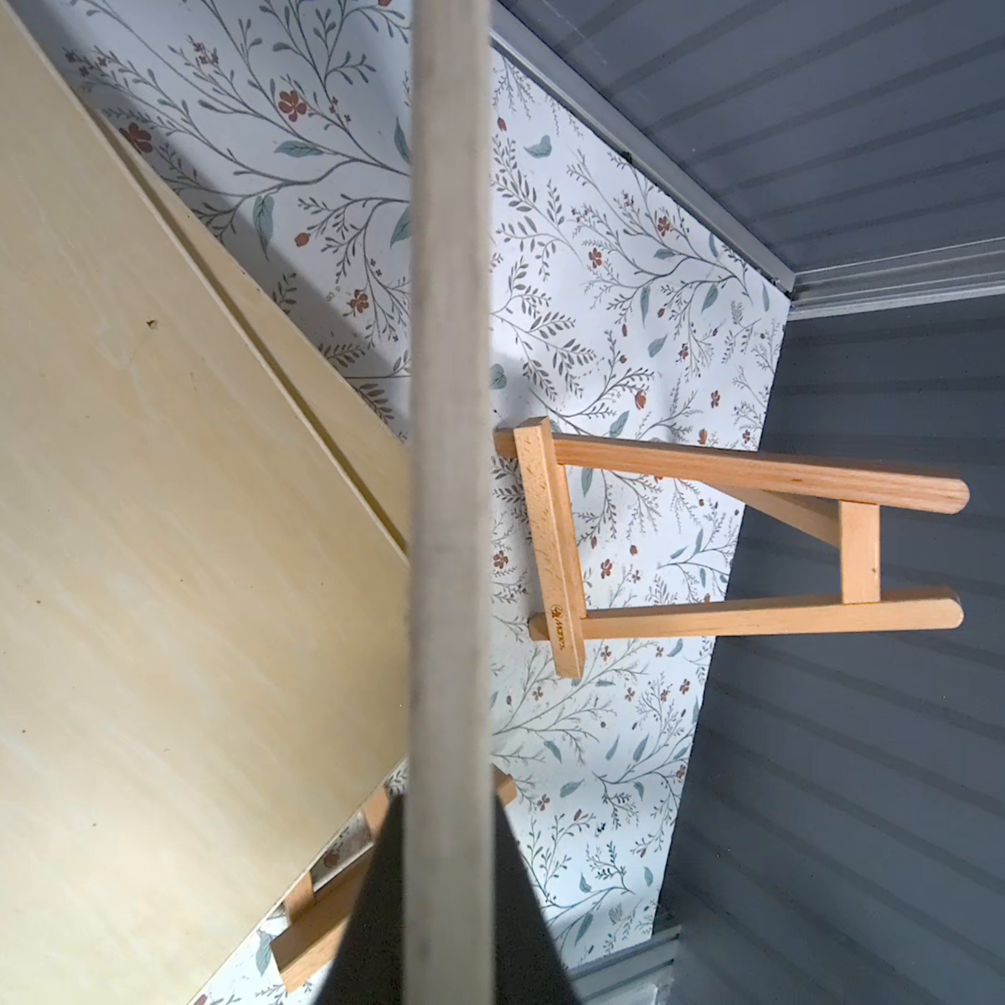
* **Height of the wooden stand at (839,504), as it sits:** 242 millimeters.
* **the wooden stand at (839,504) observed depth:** 317 millimeters.
